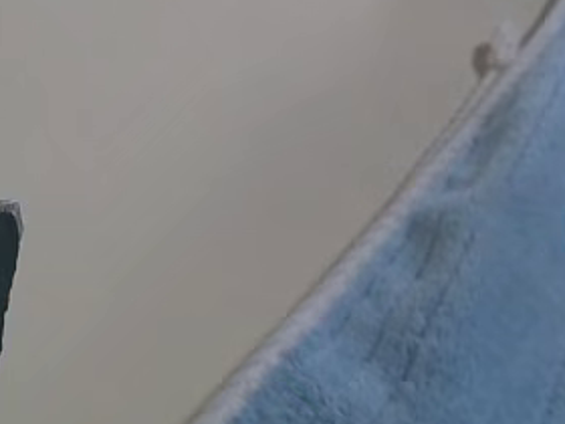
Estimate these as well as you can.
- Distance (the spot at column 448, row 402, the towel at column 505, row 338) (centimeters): 2.5
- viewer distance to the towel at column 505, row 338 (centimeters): 19.6
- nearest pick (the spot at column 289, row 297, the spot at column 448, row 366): spot at column 448, row 366
